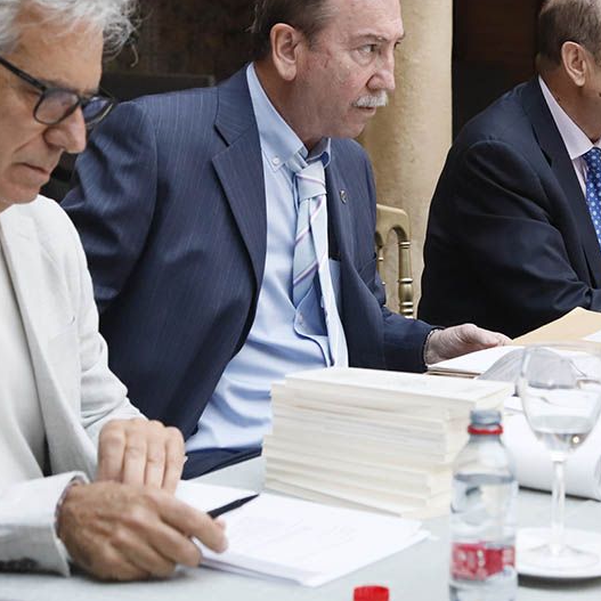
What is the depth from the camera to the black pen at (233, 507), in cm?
189.7
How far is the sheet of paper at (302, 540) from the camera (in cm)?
181.4
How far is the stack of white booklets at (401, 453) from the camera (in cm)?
199.1
